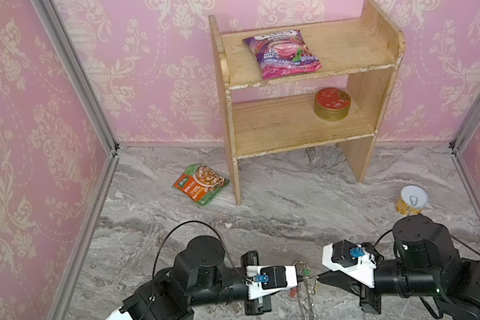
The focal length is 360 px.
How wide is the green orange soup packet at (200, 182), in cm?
13.6
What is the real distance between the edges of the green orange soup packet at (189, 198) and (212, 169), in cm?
11.5
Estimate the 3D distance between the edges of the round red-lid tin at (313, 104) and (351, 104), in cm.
10.6
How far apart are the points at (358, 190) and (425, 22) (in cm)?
49.5
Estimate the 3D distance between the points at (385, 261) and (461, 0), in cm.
72.4
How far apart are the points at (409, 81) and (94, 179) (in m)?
1.036
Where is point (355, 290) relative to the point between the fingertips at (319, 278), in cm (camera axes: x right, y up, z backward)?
5.2, -0.4, 5.2
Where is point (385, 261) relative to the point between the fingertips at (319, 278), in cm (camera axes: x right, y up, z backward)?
9.4, 4.6, 7.1
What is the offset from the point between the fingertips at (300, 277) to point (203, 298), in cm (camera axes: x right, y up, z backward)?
-15.9, -0.9, 8.3
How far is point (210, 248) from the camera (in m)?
0.527
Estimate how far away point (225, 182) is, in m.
1.121
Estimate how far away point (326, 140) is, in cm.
94.9
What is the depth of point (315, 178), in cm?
114.4
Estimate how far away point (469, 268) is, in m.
0.499
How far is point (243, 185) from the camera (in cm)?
112.9
